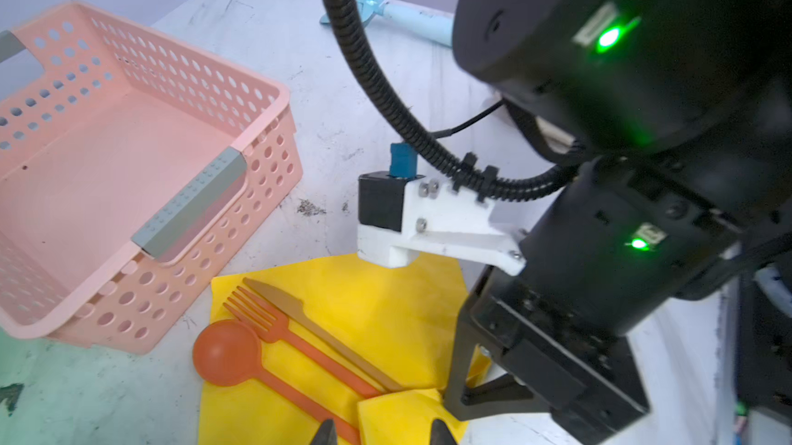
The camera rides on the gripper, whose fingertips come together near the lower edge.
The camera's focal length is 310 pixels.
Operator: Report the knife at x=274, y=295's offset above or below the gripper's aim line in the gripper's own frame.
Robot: down 4.4 cm
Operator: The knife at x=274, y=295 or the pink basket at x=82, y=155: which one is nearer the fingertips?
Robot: the knife
